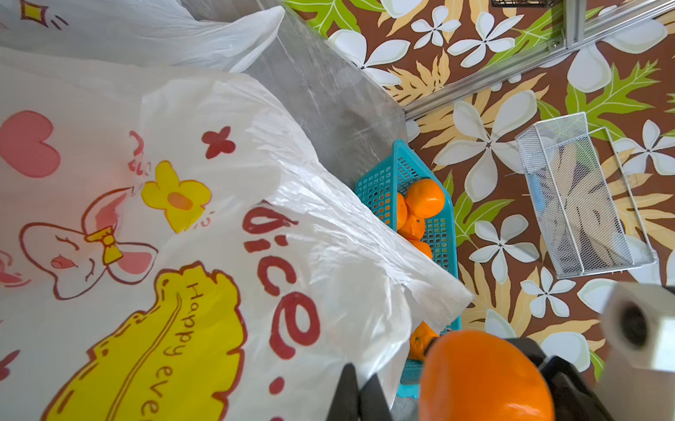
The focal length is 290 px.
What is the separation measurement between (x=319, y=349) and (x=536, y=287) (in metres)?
0.659

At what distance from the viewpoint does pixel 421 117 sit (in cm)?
82.2

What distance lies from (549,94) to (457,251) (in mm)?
390

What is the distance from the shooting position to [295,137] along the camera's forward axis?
6.57 inches

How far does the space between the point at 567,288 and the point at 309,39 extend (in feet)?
2.183

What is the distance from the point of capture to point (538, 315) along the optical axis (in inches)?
22.54

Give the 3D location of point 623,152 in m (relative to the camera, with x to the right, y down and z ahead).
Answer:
(0.554, -0.105, 0.523)

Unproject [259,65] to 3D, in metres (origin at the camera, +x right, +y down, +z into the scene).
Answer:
(-0.103, -0.181, 0.399)

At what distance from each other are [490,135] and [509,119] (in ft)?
0.166

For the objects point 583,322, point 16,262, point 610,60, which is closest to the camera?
point 16,262

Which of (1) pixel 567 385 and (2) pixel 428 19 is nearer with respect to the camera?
(1) pixel 567 385

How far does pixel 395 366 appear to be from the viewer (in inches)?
3.66

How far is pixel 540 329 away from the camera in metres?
0.566

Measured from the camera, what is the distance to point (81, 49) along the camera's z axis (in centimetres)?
24.3

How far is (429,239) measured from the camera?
61.4cm

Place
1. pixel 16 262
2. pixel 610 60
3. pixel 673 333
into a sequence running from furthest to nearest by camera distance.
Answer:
pixel 610 60 > pixel 16 262 > pixel 673 333

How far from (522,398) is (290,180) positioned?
15.0 centimetres

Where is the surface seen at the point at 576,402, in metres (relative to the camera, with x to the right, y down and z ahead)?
(0.136, 0.103, 0.151)

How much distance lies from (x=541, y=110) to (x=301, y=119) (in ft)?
1.810

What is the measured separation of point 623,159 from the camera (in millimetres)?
520

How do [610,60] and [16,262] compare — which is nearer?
[16,262]

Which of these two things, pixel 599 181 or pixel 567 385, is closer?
pixel 567 385

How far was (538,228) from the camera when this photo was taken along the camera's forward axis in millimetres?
594
